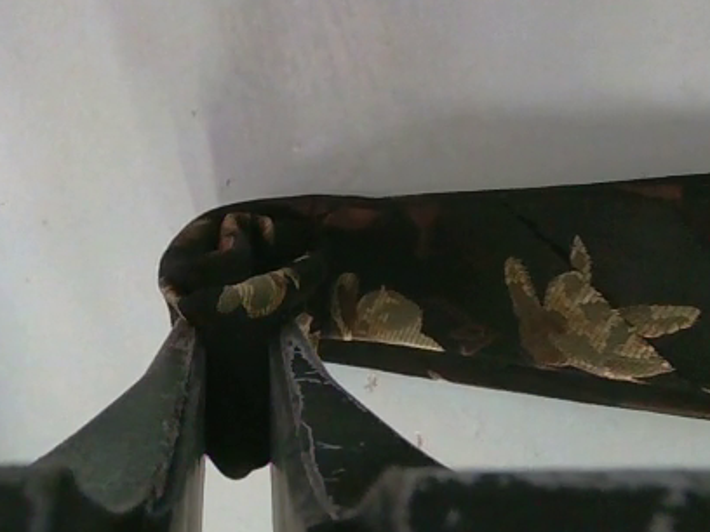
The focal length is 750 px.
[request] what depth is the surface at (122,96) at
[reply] 19.2 centimeters
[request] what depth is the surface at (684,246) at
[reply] 12.3 centimeters
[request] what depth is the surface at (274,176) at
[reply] 17.3 centimeters
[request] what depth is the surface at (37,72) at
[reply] 20.8 centimeters
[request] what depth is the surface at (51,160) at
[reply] 21.4 centimeters
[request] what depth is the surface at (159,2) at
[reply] 17.8 centimeters
